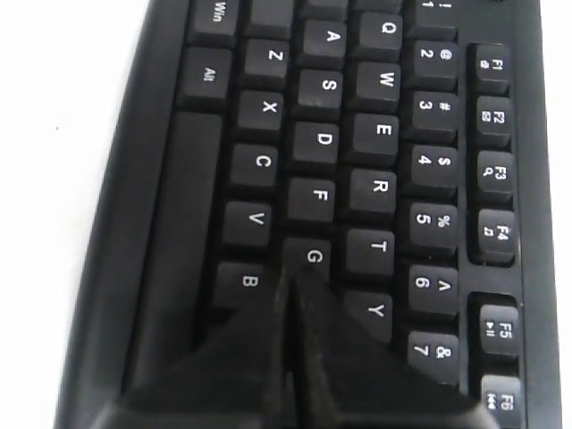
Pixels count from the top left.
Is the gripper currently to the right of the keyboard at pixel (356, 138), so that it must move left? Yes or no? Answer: No.
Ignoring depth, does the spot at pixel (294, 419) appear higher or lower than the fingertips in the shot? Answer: Lower.
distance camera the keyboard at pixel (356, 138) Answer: 142 millimetres.
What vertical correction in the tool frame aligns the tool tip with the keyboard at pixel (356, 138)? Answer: Up: 41 millimetres.
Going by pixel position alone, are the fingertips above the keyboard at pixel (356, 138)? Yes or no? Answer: No.
